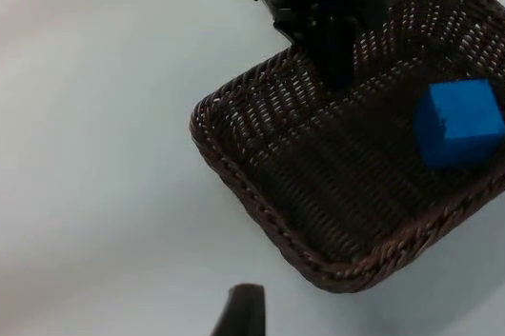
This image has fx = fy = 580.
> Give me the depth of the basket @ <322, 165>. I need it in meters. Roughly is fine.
Its depth is about 0.49 m.
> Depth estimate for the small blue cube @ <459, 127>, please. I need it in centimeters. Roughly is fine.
Estimated at 45 cm.
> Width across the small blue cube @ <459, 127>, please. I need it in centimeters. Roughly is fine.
Probably around 7 cm.
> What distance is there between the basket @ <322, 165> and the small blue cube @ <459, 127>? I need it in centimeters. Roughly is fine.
The distance is about 11 cm.
